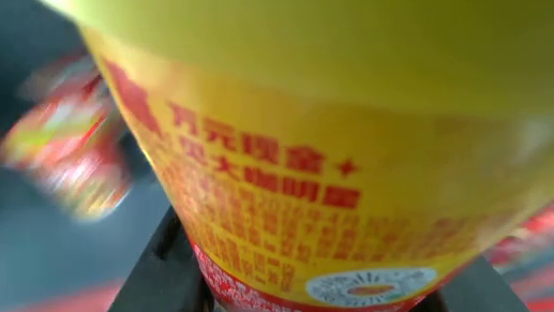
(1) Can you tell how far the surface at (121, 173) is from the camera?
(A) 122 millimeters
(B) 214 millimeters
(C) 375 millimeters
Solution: (C)
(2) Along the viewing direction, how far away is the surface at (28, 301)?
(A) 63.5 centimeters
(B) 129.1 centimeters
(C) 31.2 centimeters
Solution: (C)
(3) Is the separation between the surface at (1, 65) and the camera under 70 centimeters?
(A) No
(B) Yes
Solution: (B)
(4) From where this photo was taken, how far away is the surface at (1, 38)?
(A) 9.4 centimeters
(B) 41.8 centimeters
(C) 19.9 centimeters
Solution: (B)
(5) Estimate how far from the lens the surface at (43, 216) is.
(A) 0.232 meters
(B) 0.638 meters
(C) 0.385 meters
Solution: (C)
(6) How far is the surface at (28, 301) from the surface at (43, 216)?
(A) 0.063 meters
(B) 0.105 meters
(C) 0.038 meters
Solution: (B)
